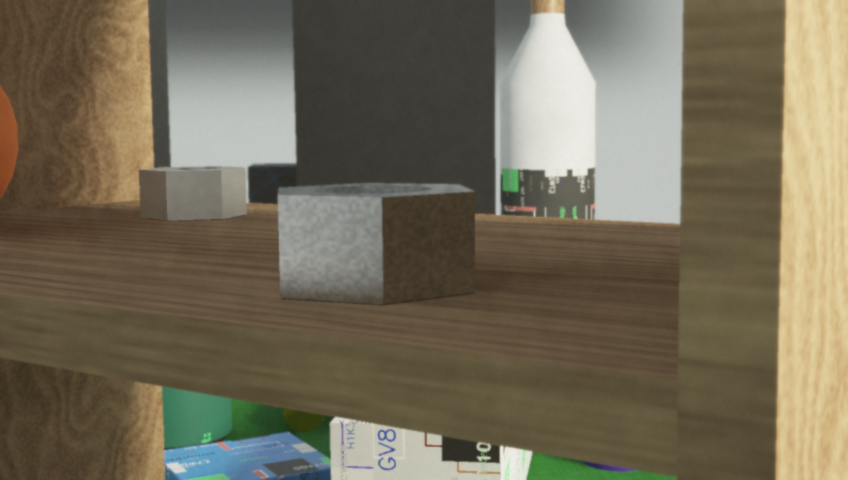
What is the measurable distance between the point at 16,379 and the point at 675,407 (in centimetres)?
35.1

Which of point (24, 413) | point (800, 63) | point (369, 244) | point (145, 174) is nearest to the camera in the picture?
point (800, 63)

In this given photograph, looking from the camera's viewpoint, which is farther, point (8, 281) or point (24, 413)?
point (24, 413)

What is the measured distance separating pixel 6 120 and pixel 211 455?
318 mm

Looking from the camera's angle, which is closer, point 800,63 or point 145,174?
point 800,63

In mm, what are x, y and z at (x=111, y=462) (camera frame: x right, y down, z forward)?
(-132, 94, 491)

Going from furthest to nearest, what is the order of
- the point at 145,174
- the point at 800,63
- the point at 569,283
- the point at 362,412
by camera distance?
the point at 145,174 → the point at 569,283 → the point at 362,412 → the point at 800,63

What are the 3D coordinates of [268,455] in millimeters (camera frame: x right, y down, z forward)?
(-83, 115, 623)

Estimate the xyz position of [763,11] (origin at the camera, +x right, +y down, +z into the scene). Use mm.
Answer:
(42, -28, 144)

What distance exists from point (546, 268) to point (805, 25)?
0.125m

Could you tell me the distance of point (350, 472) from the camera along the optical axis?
51.6 centimetres

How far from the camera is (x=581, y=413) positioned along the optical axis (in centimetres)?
16.5

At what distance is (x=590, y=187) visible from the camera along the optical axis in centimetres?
106.8

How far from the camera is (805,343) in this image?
0.515 ft

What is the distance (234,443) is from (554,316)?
470mm

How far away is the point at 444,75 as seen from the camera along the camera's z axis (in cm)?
316.6

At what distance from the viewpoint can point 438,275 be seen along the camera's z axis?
226 millimetres

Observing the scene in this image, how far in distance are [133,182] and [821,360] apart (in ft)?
1.236

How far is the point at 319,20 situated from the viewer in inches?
123.01

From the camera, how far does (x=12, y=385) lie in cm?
44.9

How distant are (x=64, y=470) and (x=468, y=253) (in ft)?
0.986

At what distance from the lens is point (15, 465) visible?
1.482 ft

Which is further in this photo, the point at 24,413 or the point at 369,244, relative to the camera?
the point at 24,413
